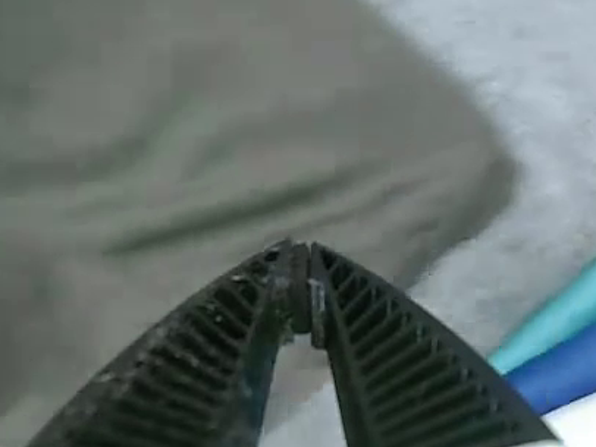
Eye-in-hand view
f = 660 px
1. Estimate how far from the lens the surface at column 9, row 422 is. A rough figure will do.
26 centimeters
2. Estimate how far from the lens the olive shirt at column 110, row 79 is. A rough figure will do.
23 centimeters
3. Estimate how far from the lens the teal shirt at column 564, row 321 is. A rough figure will do.
25 centimeters
